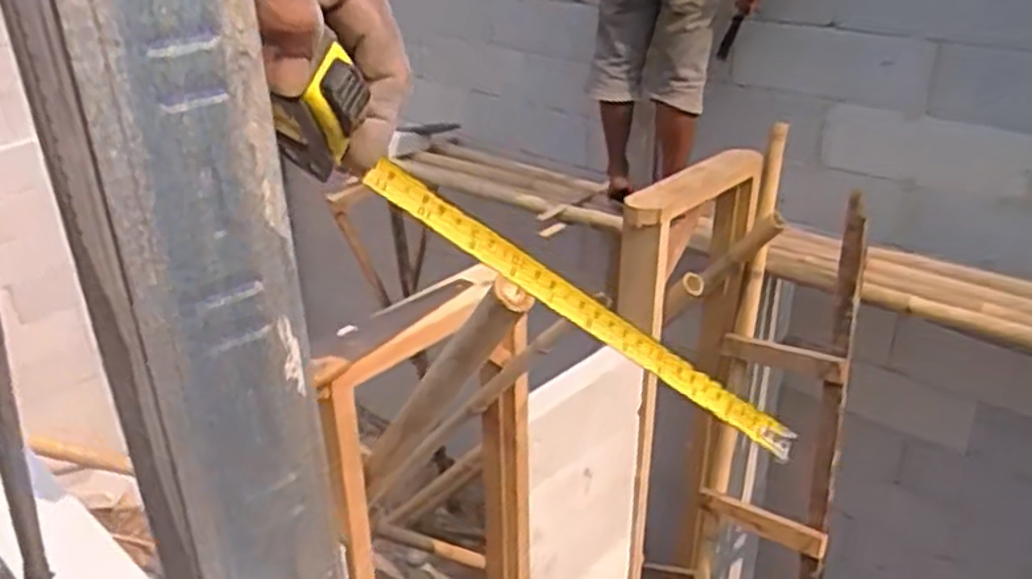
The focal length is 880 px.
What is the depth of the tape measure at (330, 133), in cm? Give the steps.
Edge pixels: (312, 58), (779, 460)
Actual span ≈ 30.9 cm
Span in the image = √((779 - 312)² + (460 - 58)²) = 616 px
Distance from the camera = focal length × actual span / span in the image = 880 × 30.9 / 616 = 44.1 cm
